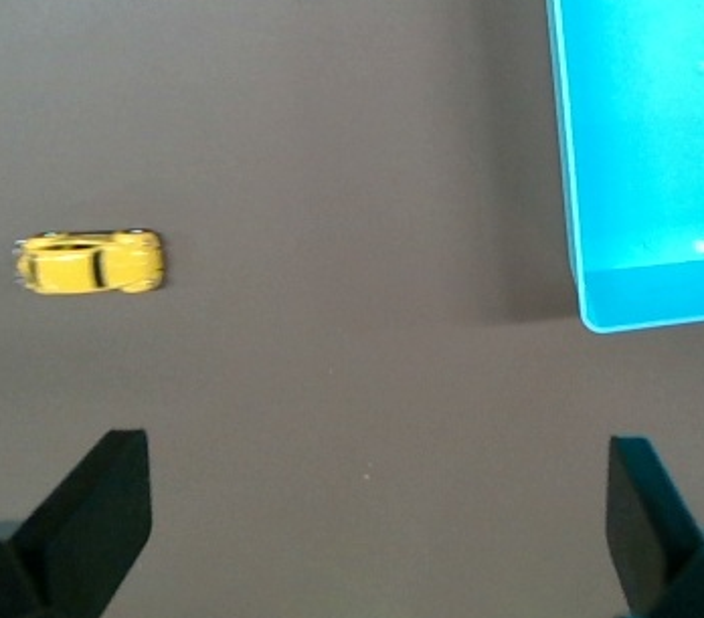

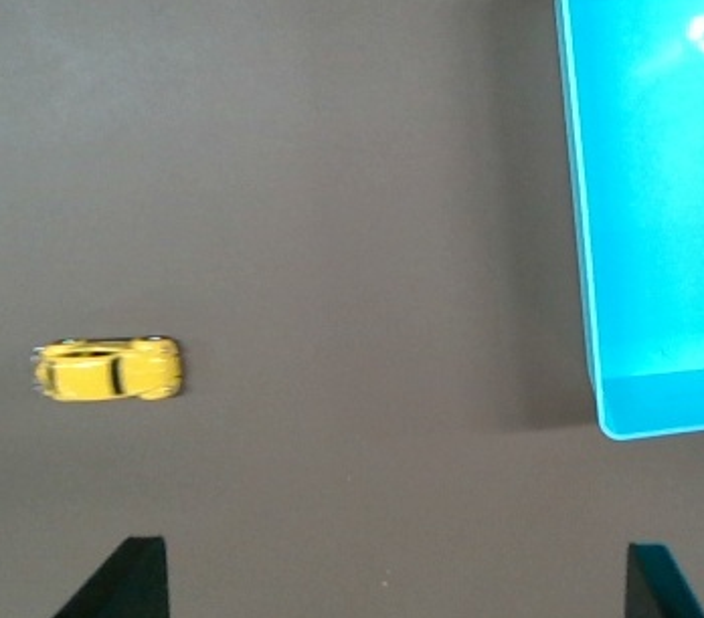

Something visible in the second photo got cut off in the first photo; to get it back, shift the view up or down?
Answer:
up
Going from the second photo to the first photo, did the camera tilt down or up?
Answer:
down
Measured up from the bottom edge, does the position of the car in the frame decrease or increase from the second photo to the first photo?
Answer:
increase
